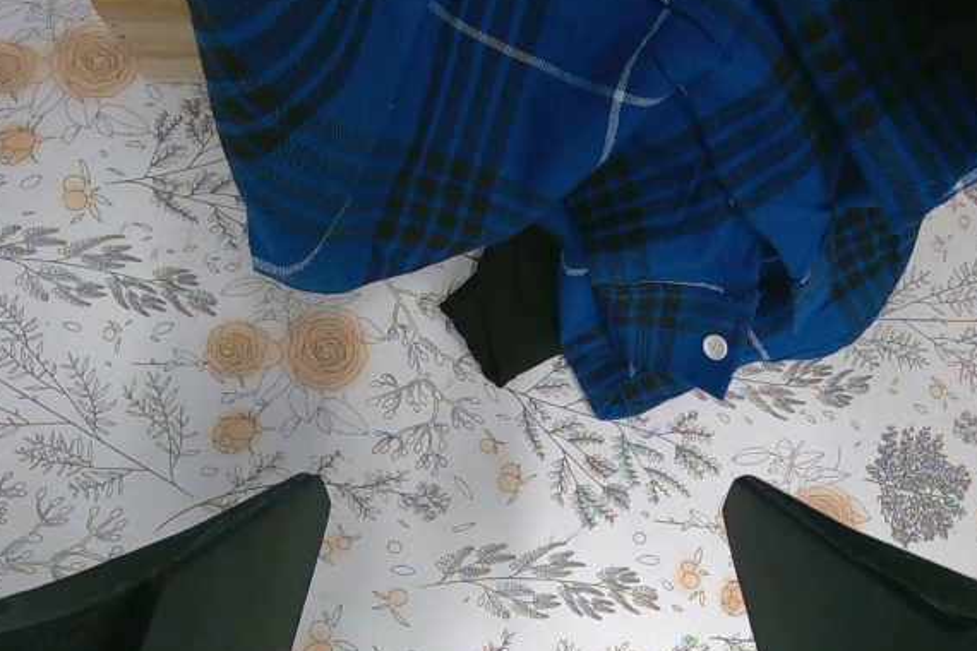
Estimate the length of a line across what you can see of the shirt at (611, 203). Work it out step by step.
True size ≈ 20.8 cm
Opposite edges: (247, 203), (938, 203)
Size in pixels = 938 - 247 = 691 px
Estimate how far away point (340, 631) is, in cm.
30.0
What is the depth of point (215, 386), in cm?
30.8
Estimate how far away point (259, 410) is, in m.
0.309
